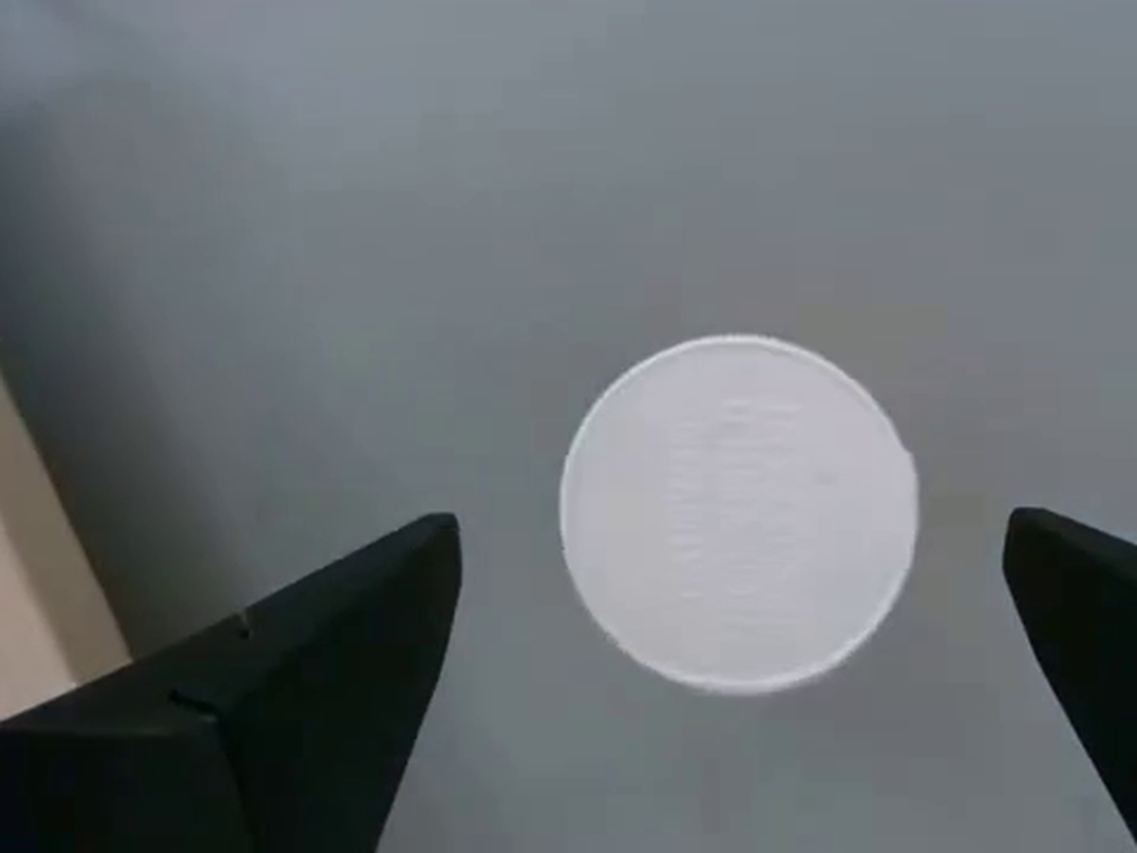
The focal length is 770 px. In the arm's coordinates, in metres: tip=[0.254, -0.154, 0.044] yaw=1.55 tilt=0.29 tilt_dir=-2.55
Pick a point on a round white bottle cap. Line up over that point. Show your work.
Round white bottle cap: pixel (737, 512)
Where the gripper would land: (753, 559)
Error right in the image ≈ -0.001 m
Error up in the image ≈ 0.010 m
Image right, in the arm's axes = (cos(yaw), sin(yaw)) = (cos(1.55), sin(1.55)) = (0.021, 1.000)
Image up, in the arm's axes = (-sin(yaw), cos(yaw)) = (-1.000, 0.021)
Move = error right · image right + error up · image up = -0.001 · (0.021, 1.000) + 0.010 · (-1.000, 0.021) = (-0.010, -0.001) m
Goal = tip + move = (0.254, -0.154) + (-0.010, -0.001) = (0.244, -0.155) m
Distance to move = √((-0.010)² + (-0.001)²) = 0.010 m
Lined up before moving (within 0.02 m)? 0.010 < 0.02, so yes
